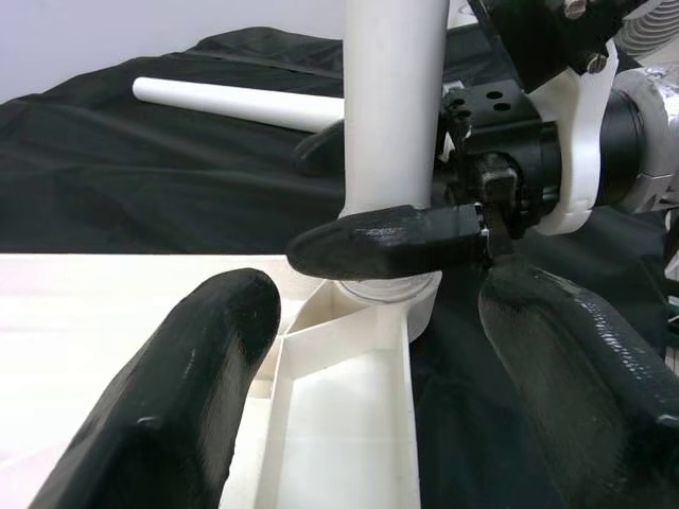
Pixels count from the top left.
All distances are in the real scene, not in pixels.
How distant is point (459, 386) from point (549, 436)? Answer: Around 15.9 cm.
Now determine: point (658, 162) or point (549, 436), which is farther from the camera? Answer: Point (658, 162).
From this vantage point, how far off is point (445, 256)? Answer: Around 14.1 cm.
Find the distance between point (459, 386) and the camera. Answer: Around 22.7 cm.
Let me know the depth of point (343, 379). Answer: Around 21.7 cm.
